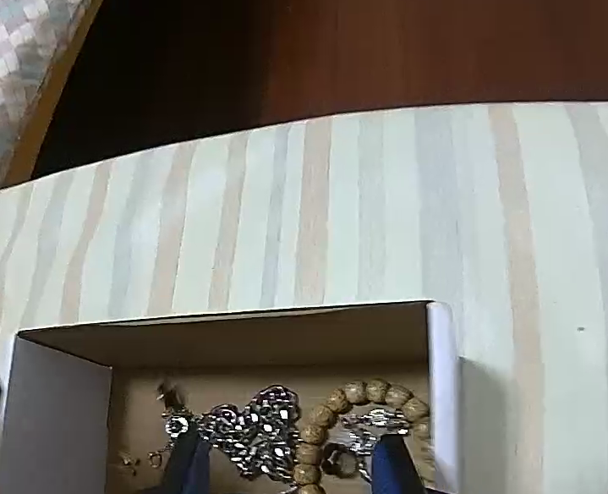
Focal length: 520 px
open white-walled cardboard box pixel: <57, 418>
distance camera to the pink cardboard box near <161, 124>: No pink cardboard box in view.
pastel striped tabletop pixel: <589, 266>
